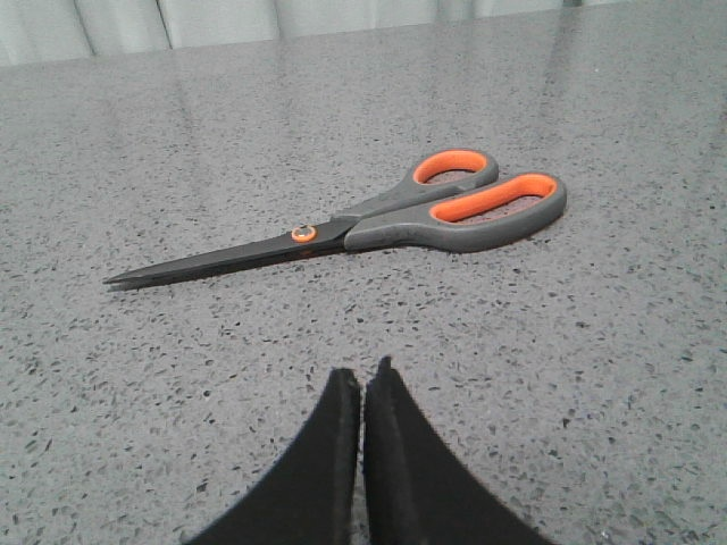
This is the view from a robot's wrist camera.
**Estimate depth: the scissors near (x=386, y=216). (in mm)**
240 mm

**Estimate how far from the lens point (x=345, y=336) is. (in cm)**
19.3 cm

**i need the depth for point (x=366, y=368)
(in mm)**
180 mm

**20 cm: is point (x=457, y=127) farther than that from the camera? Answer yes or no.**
Yes

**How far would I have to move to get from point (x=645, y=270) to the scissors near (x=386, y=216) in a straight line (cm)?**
10.3 cm

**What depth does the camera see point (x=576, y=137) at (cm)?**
31.6 cm

